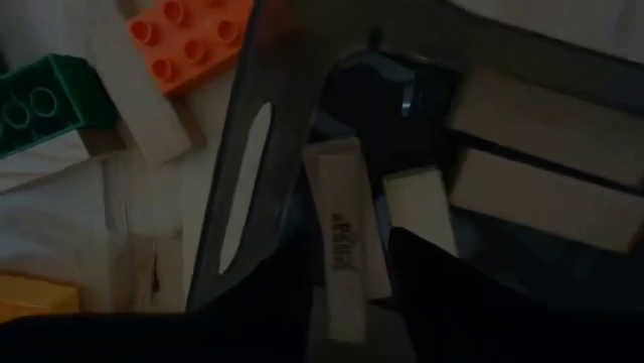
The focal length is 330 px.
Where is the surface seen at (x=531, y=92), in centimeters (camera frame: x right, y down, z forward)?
(8.0, -3.6, 12.5)

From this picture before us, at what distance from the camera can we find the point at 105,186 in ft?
0.58

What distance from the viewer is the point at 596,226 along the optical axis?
0.13m

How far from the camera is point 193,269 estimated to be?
0.18 m

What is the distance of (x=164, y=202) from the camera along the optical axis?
6.87 inches

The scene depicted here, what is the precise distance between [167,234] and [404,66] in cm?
15.1

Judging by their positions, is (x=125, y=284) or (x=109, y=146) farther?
(x=125, y=284)

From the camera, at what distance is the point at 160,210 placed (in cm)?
17.6

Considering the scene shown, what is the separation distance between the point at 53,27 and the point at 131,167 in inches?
2.96

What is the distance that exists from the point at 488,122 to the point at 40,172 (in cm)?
20.7

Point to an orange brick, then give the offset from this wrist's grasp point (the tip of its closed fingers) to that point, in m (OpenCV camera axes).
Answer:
(191, 30), offset (-0.064, -0.081, 0.021)

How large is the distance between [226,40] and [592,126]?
146 mm

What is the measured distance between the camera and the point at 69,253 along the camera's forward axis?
0.627 ft

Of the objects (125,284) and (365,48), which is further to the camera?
(125,284)

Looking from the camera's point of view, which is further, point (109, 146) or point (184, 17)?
point (109, 146)

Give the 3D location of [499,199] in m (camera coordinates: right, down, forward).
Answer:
(0.075, 0.006, 0.138)

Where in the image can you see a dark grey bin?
[252, 182]

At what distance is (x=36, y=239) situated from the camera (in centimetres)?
19.1

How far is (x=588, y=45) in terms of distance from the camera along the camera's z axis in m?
0.13
